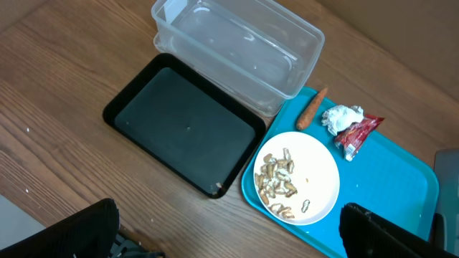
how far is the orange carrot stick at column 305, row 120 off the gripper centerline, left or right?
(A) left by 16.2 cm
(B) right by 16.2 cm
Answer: (B)
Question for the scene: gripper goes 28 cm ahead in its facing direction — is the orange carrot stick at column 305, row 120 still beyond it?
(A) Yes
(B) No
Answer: (A)
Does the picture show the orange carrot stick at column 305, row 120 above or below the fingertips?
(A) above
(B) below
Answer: (A)
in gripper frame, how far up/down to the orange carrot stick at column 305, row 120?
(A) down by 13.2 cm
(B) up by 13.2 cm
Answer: (A)
